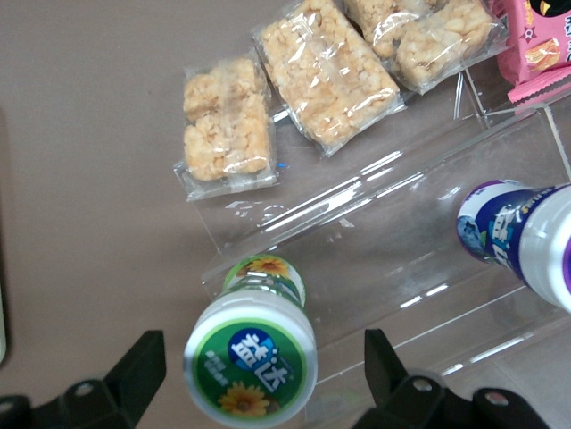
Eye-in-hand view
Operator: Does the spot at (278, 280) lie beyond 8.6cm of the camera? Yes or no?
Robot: yes
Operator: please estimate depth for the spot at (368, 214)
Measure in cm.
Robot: Maybe 29.9cm.
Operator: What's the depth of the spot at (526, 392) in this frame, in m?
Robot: Estimated at 0.318m.
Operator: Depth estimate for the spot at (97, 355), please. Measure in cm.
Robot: About 32.0cm from the camera.
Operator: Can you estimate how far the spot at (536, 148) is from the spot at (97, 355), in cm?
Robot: Somewhere around 39.2cm.
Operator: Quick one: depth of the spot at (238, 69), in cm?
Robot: About 25.7cm from the camera.
